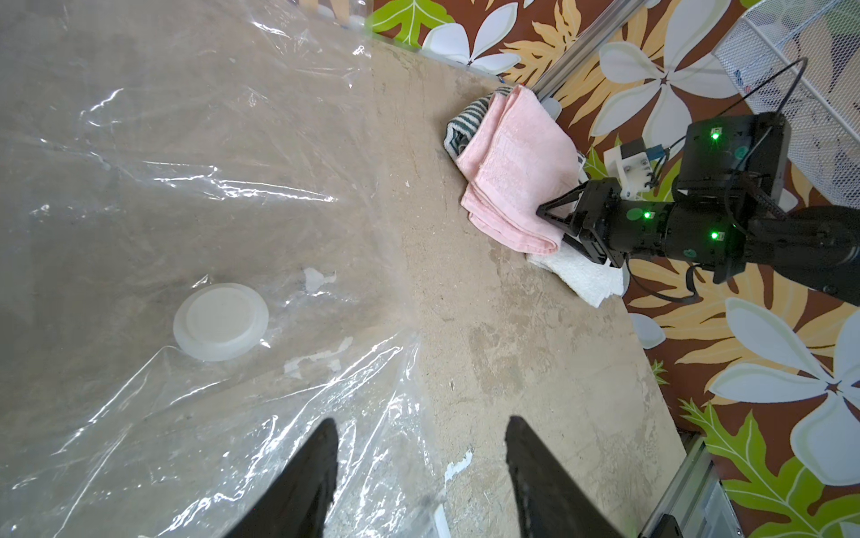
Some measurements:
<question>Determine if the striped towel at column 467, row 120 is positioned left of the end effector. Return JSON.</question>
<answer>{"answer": false}</answer>
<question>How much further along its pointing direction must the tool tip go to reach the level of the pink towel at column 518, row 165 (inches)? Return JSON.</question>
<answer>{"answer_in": 14.1}</answer>
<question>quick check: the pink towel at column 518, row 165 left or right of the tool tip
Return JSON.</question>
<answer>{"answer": "right"}</answer>
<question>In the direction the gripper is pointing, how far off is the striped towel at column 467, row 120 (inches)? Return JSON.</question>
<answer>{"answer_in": 15.2}</answer>
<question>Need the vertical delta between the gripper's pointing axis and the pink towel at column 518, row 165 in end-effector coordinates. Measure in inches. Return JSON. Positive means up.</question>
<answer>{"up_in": 0.6}</answer>
